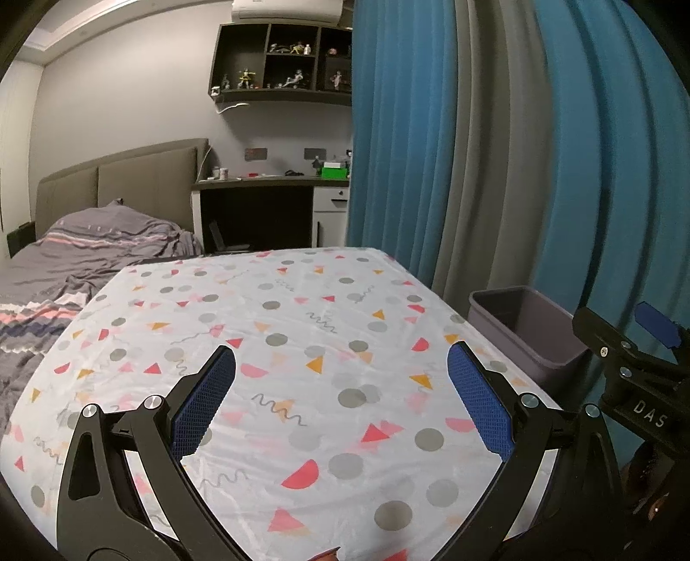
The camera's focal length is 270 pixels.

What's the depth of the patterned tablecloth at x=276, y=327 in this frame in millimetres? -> 403 millimetres
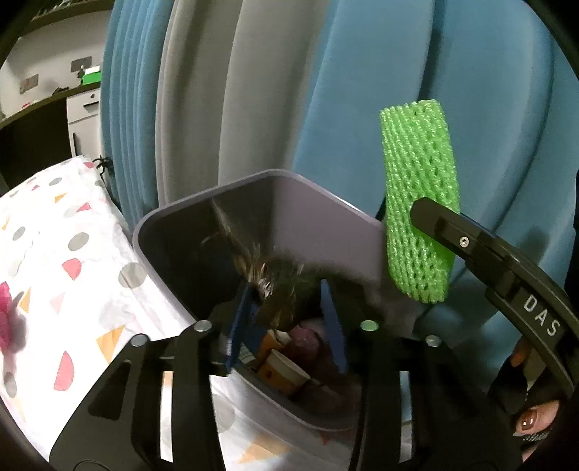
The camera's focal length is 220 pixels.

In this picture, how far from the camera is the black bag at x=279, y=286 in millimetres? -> 117 millimetres
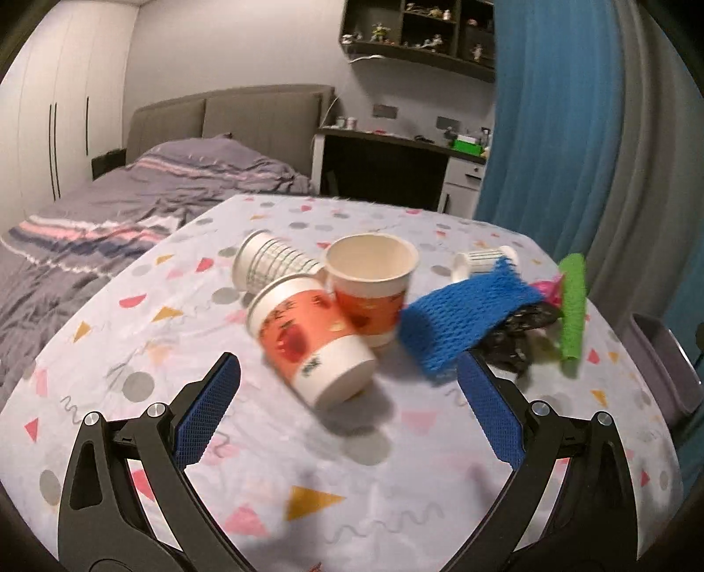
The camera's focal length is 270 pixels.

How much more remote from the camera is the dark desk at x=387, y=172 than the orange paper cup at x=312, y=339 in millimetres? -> 1337 millimetres
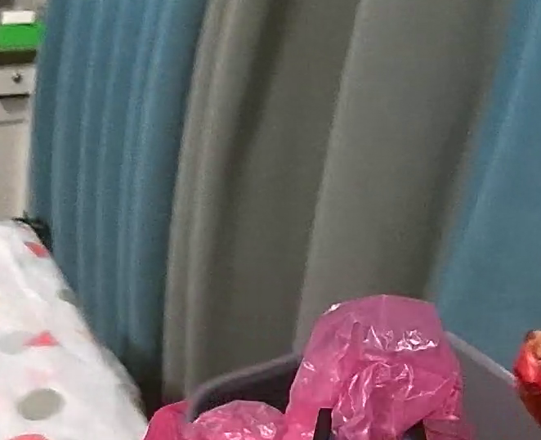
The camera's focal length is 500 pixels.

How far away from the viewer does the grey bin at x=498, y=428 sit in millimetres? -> 314 millimetres
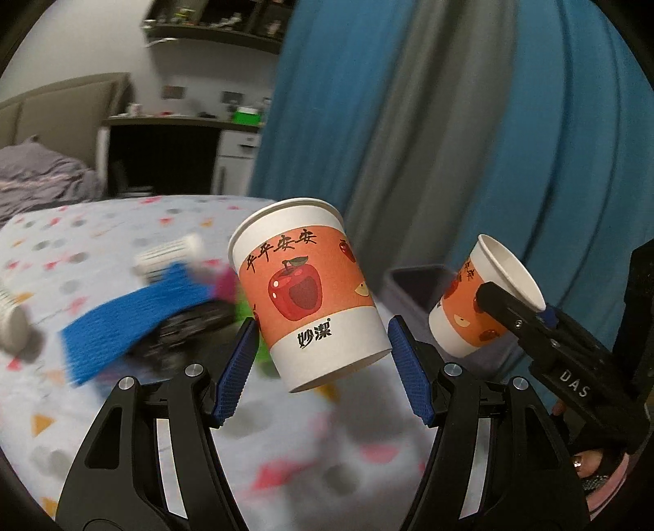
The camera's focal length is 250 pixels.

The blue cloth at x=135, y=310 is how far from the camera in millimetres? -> 174 millimetres
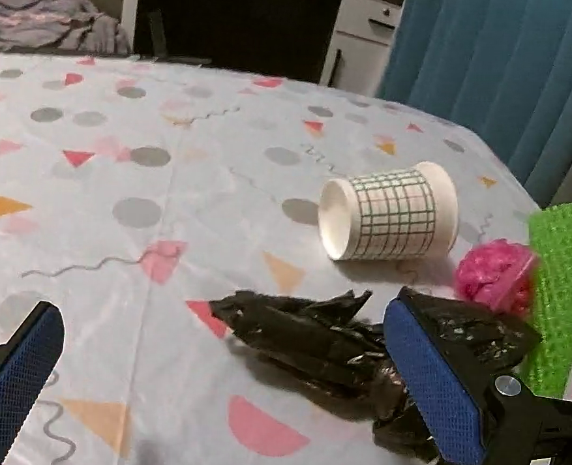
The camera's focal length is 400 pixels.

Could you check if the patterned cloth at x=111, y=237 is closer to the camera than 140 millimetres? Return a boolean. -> false
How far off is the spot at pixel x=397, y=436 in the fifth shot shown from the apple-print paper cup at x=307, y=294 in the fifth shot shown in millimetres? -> 200 millimetres
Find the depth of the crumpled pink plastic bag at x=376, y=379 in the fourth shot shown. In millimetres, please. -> 119 millimetres
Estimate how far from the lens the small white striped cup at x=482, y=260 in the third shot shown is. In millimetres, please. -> 305 millimetres
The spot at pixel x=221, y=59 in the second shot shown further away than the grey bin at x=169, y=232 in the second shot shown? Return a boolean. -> true
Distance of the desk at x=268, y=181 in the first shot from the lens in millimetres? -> 1377 millimetres
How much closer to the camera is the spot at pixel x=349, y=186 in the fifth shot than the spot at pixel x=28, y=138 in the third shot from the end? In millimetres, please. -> 590 millimetres
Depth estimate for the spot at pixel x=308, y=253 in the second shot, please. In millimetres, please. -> 323 millimetres
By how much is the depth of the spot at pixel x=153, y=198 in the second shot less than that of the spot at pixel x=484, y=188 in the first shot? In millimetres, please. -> 107 millimetres
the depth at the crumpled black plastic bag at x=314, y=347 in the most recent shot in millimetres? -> 169 millimetres
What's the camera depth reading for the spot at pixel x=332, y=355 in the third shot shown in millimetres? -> 154 millimetres
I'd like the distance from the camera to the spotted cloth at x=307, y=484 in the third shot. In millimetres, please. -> 126 millimetres
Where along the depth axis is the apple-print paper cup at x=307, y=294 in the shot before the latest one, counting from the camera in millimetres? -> 99 millimetres
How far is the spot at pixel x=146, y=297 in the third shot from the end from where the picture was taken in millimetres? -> 593 millimetres
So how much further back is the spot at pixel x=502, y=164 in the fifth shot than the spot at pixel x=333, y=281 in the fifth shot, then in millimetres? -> 265 millimetres
